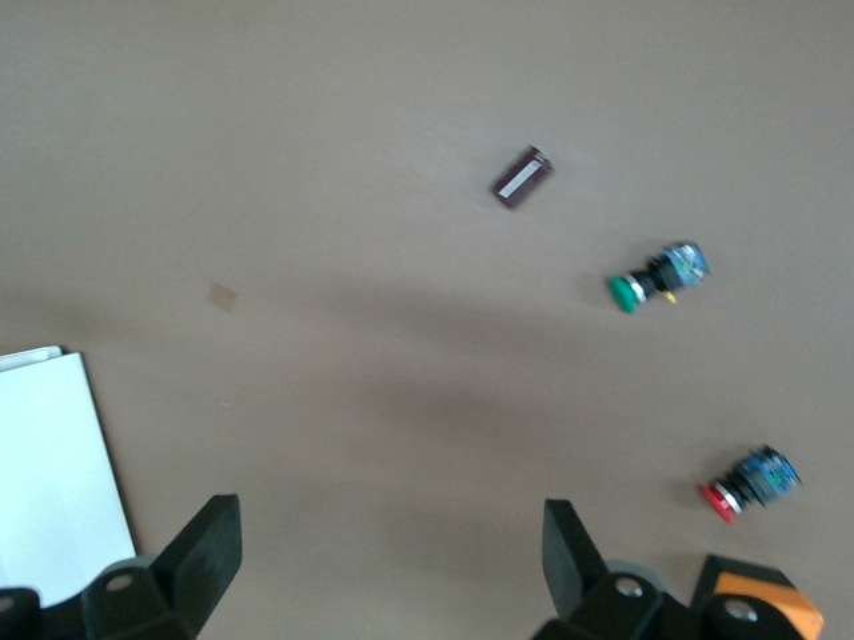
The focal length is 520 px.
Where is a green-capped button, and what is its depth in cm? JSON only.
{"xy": [654, 280], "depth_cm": 45.8}
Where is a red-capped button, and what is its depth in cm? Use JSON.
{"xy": [747, 486], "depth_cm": 48.6}
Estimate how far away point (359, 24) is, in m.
0.468
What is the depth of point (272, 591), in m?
0.586
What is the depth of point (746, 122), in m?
0.449
